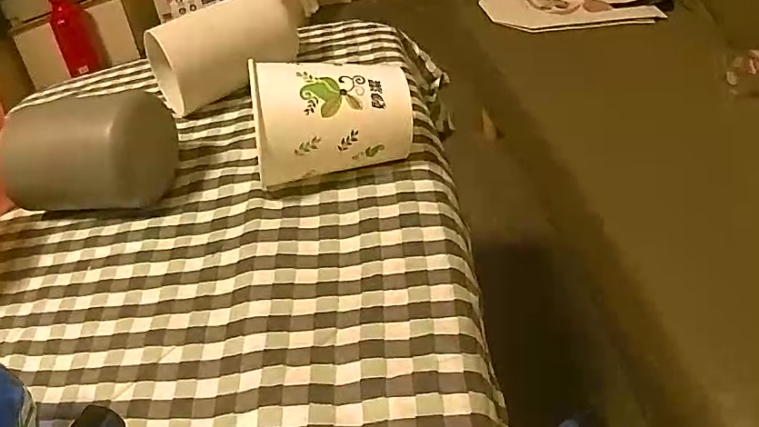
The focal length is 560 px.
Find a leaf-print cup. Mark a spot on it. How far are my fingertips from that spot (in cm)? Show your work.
Where the fingertips would meet: pixel (347, 411), depth ≈ 12.9 cm
Leaf-print cup: pixel (320, 116), depth ≈ 27.0 cm
Ahead = object depth − fingertip depth = 27.0 − 12.9 = 14.1 cm
Right of the fingertips ≈ -1.2 cm
Down from the fingertips ≈ -10.6 cm
Total distance = √(ahead² + right² + down²) = √(14.1² + (-1.2)² + (-10.6)²) = 17.7 cm
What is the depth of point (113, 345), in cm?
24.8
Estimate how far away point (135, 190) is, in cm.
29.6
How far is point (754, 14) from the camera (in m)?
0.69
